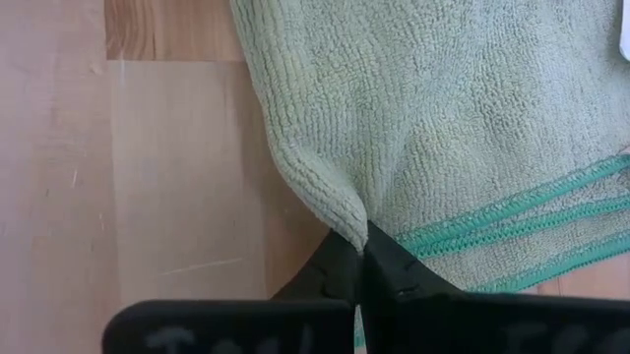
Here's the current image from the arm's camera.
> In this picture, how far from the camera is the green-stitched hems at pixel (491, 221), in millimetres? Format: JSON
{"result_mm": 122}
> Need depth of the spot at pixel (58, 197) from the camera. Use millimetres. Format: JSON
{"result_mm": 93}
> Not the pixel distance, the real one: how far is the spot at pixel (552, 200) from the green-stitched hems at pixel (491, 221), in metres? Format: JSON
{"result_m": 0.031}
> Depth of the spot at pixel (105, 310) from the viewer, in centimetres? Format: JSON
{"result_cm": 9.5}
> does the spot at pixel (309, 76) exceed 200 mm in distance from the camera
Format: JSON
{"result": false}
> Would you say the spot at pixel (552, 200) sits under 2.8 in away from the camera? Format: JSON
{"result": false}
